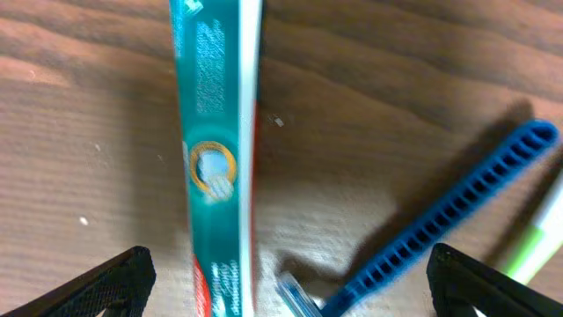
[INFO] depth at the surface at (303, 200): 0.113m
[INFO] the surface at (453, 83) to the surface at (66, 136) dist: 0.147m
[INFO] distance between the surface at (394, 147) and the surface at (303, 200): 0.040m
